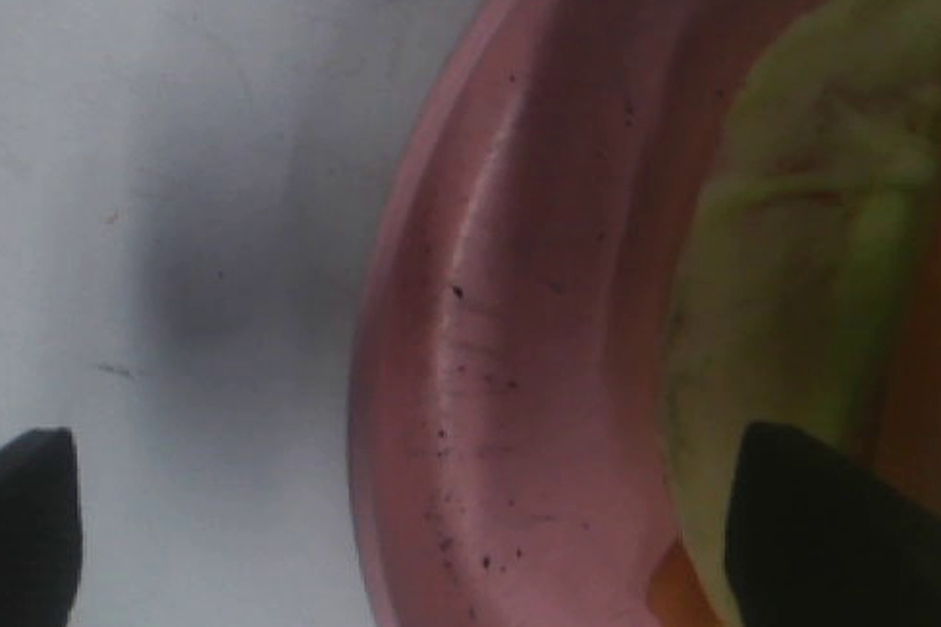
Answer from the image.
Query: how much do we translate the arm in the plane normal to the approach direction to target the sandwich at pixel (812, 244)
(in inches) Digits only. Positive means left and down.
Result: [-2.3, -0.9]
Query: Along the gripper's axis, how far is the pink plate at pixel (504, 398) ahead of the jaws in inches? Digits only.
Result: 1.7
Query: Along the approach axis only, how far from the fingertips to the sandwich at pixel (812, 244) in inches? Digits only.
Result: 1.0
Query: Lateral offset direction of the pink plate at pixel (504, 398) relative to the TCP: left or right?
Result: right
